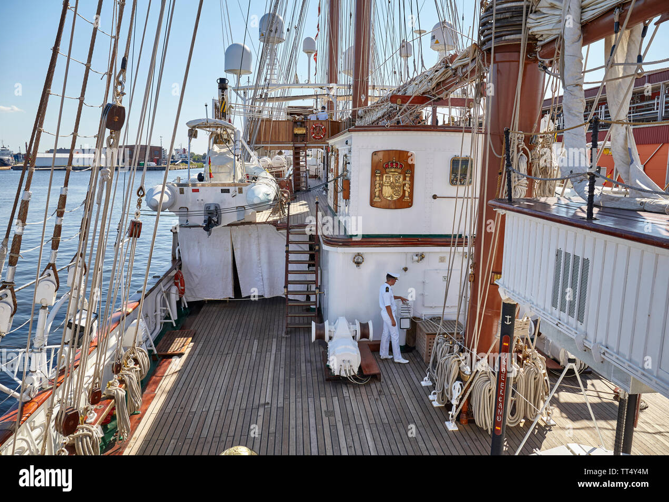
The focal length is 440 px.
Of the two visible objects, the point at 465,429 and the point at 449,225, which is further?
the point at 449,225

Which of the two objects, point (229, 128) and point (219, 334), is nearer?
point (219, 334)

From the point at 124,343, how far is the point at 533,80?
22.4 feet

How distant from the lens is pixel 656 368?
2.34 m

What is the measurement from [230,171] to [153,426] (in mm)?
8435

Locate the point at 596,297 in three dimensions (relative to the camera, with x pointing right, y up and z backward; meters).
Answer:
(1.66, -0.30, -2.78)

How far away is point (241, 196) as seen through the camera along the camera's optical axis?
34.1 ft

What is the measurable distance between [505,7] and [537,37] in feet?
1.58

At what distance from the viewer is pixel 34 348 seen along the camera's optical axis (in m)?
4.44

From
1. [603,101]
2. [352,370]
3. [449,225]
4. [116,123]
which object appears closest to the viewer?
[116,123]

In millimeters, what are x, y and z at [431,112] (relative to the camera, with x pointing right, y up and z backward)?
(2288, 3261, -10317)

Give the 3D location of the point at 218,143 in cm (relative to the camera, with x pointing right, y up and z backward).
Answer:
(-348, 321, -1306)

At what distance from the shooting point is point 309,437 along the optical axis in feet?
17.1

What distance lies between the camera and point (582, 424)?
17.7ft

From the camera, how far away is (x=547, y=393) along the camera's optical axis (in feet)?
18.6

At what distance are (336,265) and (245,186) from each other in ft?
13.0

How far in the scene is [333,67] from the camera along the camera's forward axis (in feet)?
62.6

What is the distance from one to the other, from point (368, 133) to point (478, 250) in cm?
298

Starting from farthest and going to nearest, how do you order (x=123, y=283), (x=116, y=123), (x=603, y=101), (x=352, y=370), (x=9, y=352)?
1. (x=603, y=101)
2. (x=9, y=352)
3. (x=352, y=370)
4. (x=123, y=283)
5. (x=116, y=123)

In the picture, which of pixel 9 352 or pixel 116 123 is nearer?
pixel 116 123

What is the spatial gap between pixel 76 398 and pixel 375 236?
501 centimetres

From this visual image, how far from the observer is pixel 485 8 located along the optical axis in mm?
5132

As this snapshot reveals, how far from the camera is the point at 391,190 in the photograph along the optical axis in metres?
7.53
